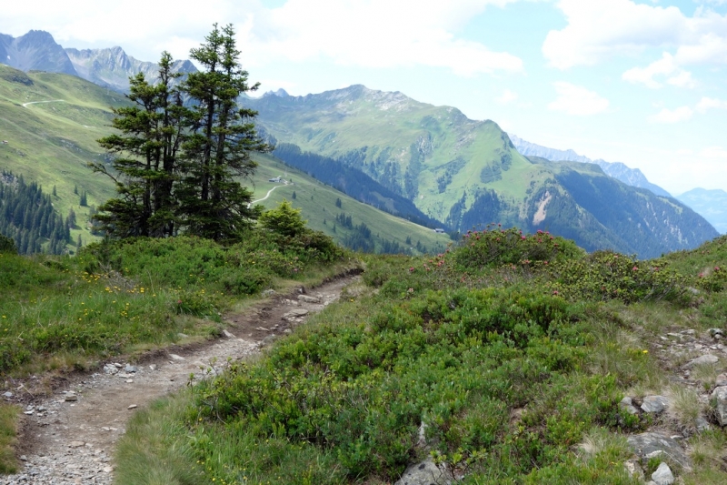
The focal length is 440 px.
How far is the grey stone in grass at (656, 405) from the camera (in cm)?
604.3
